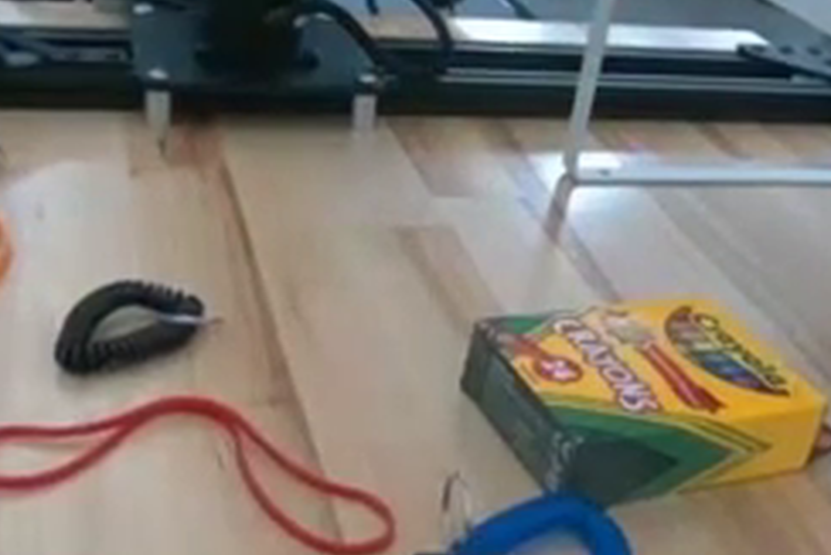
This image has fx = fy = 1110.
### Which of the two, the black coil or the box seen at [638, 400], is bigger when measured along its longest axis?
the box

